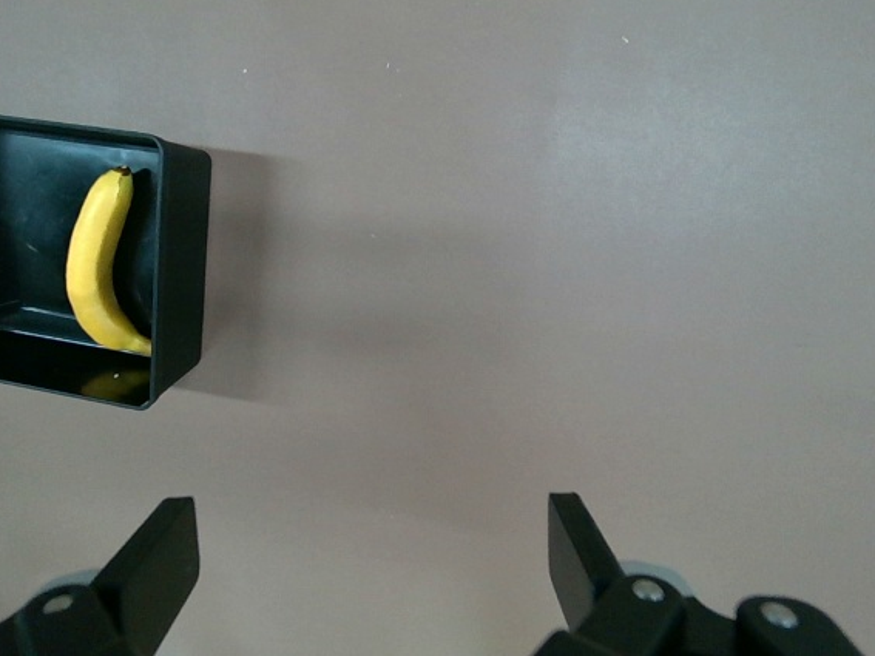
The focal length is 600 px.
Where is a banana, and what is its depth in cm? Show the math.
Position in the image: (102, 216)
Endpoints: (93, 184), (112, 348)
Span in pixels = sqrt((112 - 93)^2 + (348 - 184)^2) = 165 px
Physical span ≈ 16.1 cm
Depth = focal length * physical span / span in pixels = 600 * 16.1 / 165 = 58.5 cm
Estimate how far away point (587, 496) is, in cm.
57.9
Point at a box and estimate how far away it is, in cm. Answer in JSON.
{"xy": [2, 185], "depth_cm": 62.5}
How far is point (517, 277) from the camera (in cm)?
55.3
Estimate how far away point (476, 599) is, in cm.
61.8
